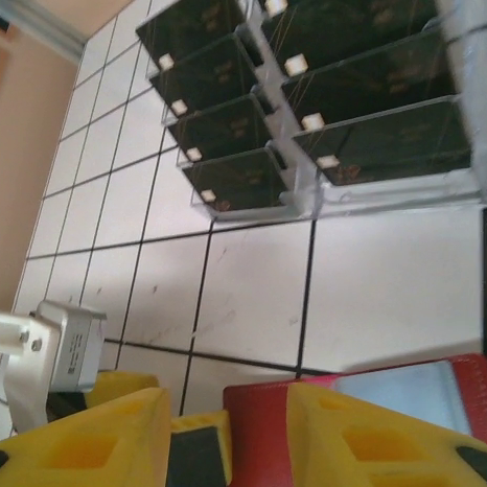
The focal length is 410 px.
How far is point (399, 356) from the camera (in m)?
0.214
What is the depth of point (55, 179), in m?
0.637
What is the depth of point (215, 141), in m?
0.287
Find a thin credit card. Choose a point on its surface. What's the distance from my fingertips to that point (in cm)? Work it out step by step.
Where the fingertips would meet: pixel (227, 407), depth ≈ 9.3 cm
Thin credit card: pixel (408, 72), depth ≈ 18.9 cm
Ahead = object depth - fingertip depth = 18.9 - 9.3 = 9.6 cm
Right of the fingertips ≈ 8.6 cm
Down from the fingertips ≈ -11.9 cm
Total distance = √(ahead² + right² + down²) = √(9.6² + 8.6² + (-11.9)²) = 17.5 cm
